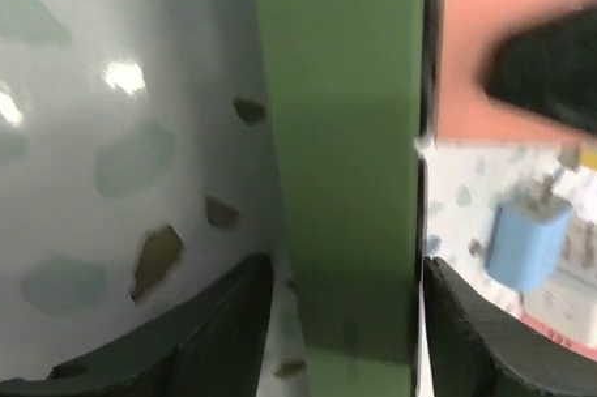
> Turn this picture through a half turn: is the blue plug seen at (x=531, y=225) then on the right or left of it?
Left.
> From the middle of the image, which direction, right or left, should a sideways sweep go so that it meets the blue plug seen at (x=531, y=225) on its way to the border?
Right.
